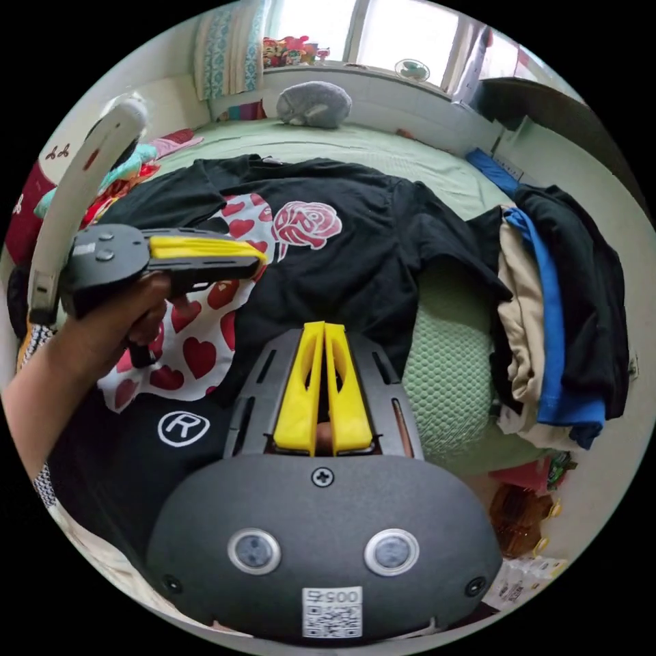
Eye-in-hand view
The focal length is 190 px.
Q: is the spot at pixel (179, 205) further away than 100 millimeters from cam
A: yes
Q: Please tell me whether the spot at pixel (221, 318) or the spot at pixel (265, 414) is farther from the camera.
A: spot at pixel (221, 318)
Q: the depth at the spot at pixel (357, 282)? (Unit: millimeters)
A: 174
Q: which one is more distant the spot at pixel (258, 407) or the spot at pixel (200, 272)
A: spot at pixel (200, 272)
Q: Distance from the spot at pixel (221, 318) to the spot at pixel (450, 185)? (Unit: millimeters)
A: 576
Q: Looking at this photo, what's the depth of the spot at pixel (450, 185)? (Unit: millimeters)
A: 341
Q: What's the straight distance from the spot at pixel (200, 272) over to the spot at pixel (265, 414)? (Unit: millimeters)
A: 116
